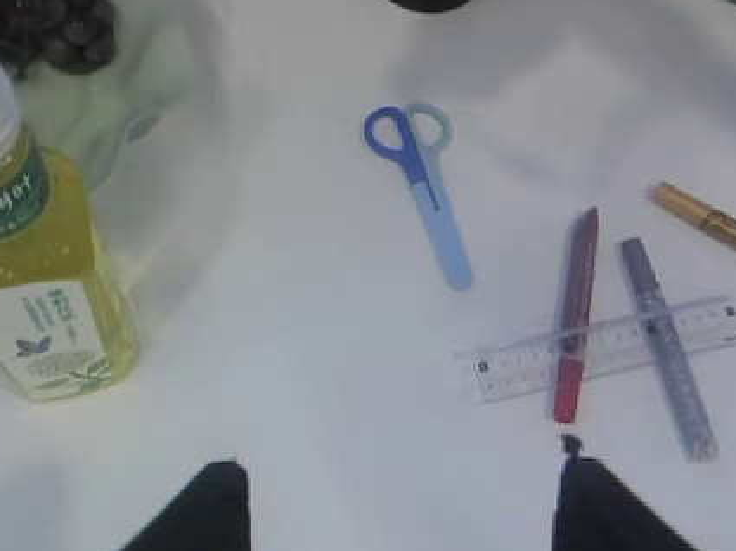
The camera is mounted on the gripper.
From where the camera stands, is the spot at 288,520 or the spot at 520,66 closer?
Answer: the spot at 288,520
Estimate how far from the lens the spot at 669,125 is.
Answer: 54.5 centimeters
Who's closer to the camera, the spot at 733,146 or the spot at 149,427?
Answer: the spot at 149,427
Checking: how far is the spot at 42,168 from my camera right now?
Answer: 29.7 centimeters
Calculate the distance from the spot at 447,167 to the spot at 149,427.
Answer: 22.7 centimeters
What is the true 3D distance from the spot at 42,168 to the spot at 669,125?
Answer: 39.7 centimeters
